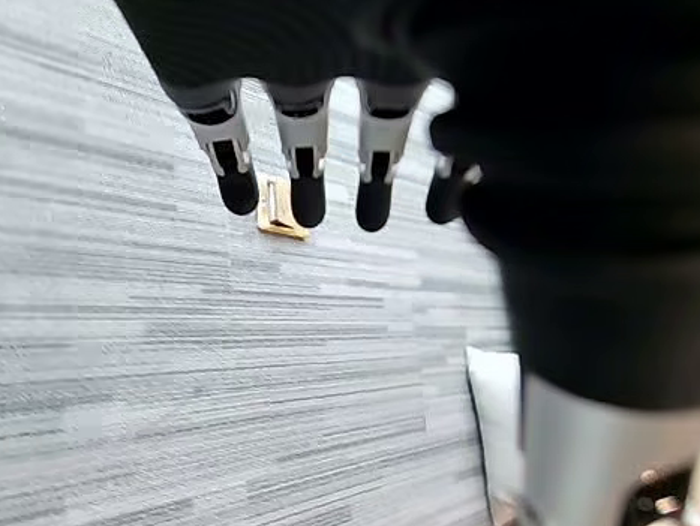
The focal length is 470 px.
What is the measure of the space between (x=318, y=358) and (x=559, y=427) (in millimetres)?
790

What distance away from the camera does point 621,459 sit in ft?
0.187

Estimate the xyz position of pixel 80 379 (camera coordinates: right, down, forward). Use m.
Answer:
(-0.334, 0.146, 0.592)

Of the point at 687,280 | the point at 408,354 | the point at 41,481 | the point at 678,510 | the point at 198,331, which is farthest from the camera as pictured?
the point at 408,354

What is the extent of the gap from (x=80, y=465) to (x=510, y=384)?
0.861 m

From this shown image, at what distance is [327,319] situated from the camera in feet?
2.837

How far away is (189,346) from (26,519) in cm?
26.5

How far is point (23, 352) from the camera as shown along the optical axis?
561 mm

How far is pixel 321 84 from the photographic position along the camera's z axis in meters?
0.106

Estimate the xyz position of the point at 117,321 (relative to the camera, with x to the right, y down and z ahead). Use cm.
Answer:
(-30.8, 7.9, 63.6)

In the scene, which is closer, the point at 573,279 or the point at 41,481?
the point at 573,279

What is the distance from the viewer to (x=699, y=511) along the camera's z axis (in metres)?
0.942

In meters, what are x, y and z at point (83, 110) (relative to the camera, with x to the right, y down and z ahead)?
(-0.359, -0.204, 0.672)

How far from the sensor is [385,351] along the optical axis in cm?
94.5

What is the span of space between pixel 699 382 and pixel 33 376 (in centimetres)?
66.6

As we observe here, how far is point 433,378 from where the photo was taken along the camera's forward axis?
102.2 cm

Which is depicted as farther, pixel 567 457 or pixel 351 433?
pixel 351 433

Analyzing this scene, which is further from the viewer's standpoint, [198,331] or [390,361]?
[390,361]

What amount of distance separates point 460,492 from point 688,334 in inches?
43.41

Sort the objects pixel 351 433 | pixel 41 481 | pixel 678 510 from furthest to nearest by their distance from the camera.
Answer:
pixel 351 433 > pixel 41 481 > pixel 678 510

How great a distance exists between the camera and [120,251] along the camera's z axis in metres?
0.659

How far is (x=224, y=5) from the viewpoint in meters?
0.075

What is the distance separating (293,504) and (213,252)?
424 millimetres
